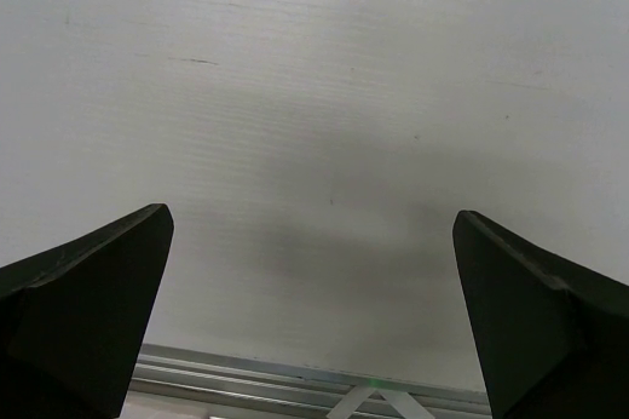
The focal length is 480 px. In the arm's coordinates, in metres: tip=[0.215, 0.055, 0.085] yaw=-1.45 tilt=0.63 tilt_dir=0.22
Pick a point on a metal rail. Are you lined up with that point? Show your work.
Metal rail: pixel (283, 376)
Spot straight below the gripper: (329, 161)
Gap right in the picture ≈ -0.026 m
Gap up in the picture ≈ -0.131 m
Picture right, in the arm's axes = (cos(yaw), sin(yaw)) = (cos(-1.45), sin(-1.45)) = (0.121, -0.993)
Picture up, in the arm's axes = (-sin(yaw), cos(yaw)) = (0.993, 0.121)
Move = gap right * picture right + gap up * picture up = -0.026 * (0.121, -0.993) + (-0.131) * (0.993, 0.121) = (-0.133, 0.010) m
Goal = tip + move = (0.215, 0.055) + (-0.133, 0.010) = (0.082, 0.065) m
Length of the move = sqrt((-0.133)^2 + 0.010^2) = 0.133 m
Lined up (within 0.02 m)? 0.133 >= 0.02, so no
